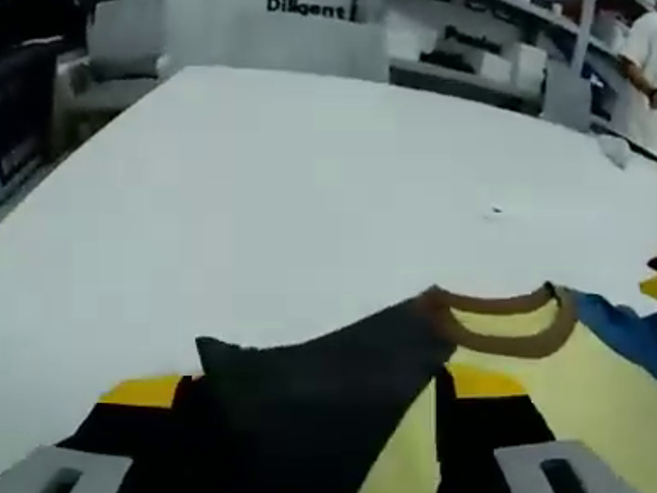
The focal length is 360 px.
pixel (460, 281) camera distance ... 26 cm
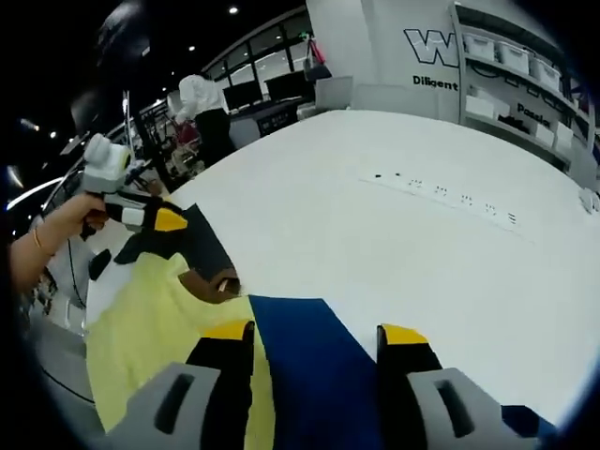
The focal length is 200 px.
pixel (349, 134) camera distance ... 48 cm
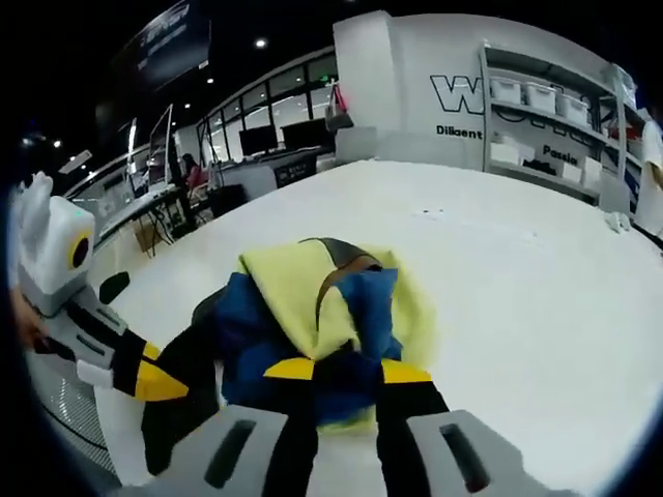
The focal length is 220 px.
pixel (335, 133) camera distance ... 221 cm
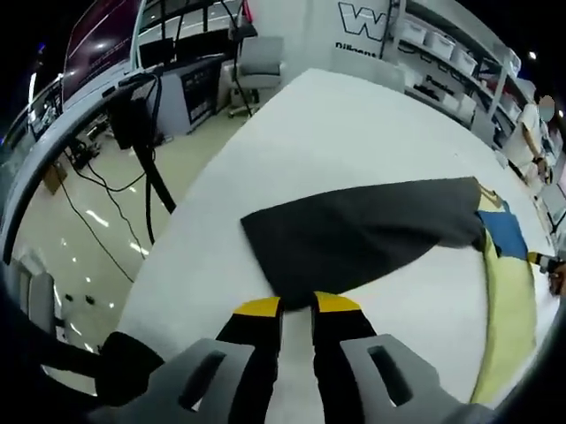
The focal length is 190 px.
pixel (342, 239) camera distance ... 16 cm
